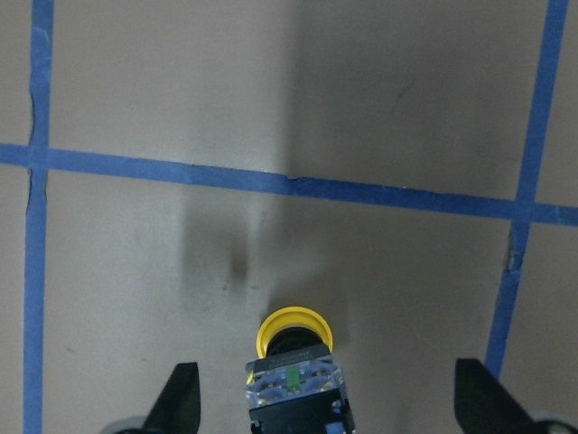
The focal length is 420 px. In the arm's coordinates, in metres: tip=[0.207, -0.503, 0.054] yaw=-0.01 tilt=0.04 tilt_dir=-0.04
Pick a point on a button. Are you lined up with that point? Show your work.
Button: at (293, 363)
Going straight down, the gripper lands at: (324, 369)
Error right in the picture ≈ -0.011 m
Error up in the picture ≈ -0.001 m
Picture right, in the arm's axes = (cos(yaw), sin(yaw)) = (cos(-0.01), sin(-0.01)) = (1.000, -0.010)
Picture up, in the arm's axes = (-sin(yaw), cos(yaw)) = (0.010, 1.000)
Move = error right × picture right + error up × picture up = -0.011 × (1.000, -0.010) + (-0.001) × (0.010, 1.000) = (-0.011, -0.001) m
New position = tip + move = (0.207, -0.503) + (-0.011, -0.001) = (0.196, -0.504) m
Distance to move = √((-0.011)² + (-0.001)²) = 0.011 m
Lined up (within 0.02 m)? 0.011 < 0.02, so yes
